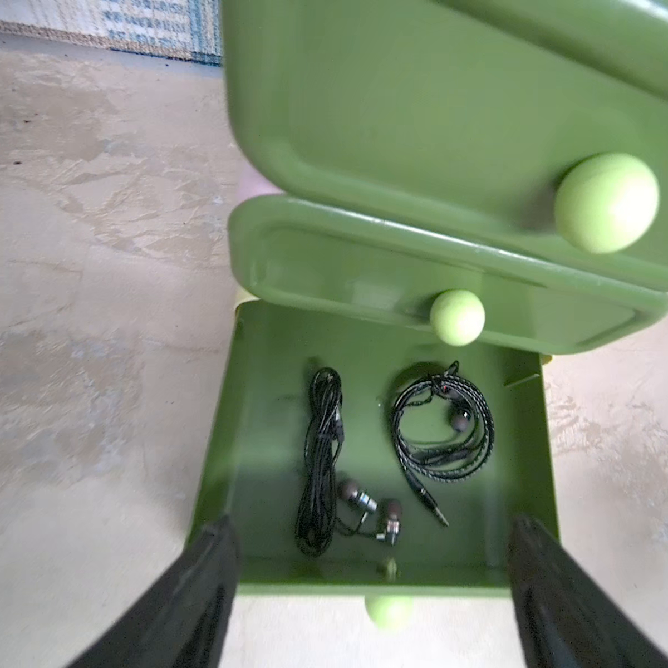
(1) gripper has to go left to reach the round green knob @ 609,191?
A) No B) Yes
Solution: A
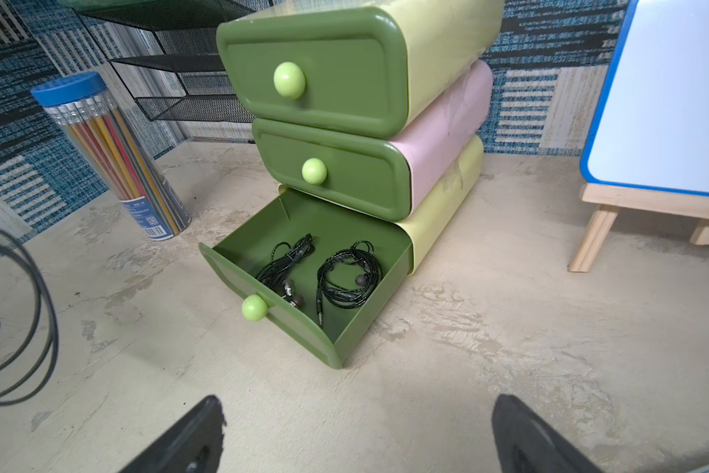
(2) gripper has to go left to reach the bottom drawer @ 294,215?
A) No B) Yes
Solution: B
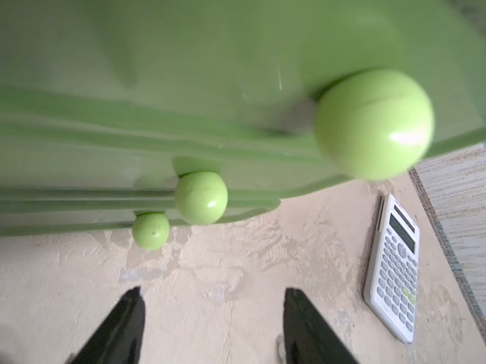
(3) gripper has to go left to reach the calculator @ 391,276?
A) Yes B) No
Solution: B
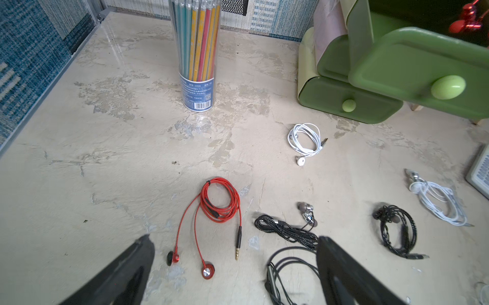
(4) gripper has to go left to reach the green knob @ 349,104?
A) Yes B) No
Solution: B
